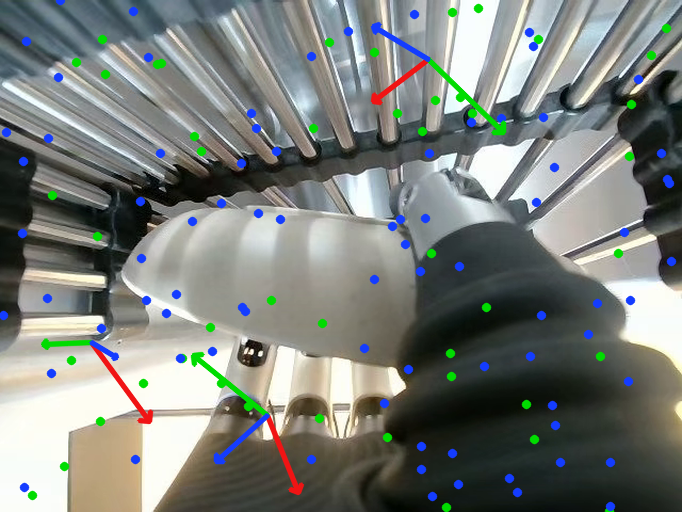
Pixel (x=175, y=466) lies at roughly 44 cm from the camera.
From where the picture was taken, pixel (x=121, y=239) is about 12 cm away.
